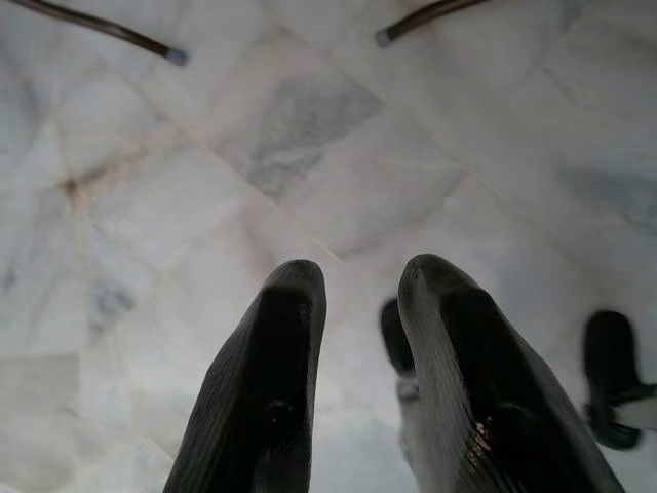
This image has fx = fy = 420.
> Looking at this photo, is the point at 14,185 farther from the camera than the point at 640,430?
Yep
> So how far away from us is the point at 34,397 in this picture (inches)?
30.9 inches
> Can you tell how far the point at 55,69 is from the camera (inches)?
32.7 inches
> the point at 345,96 or the point at 14,59 nearer to camera
The point at 345,96
> Measure how far the point at 14,185 and the point at 55,69 are from each other. In inches, please.
9.8 inches
> how far away is the point at 129,449 from the camera in this shot
In inches, please.
28.9 inches
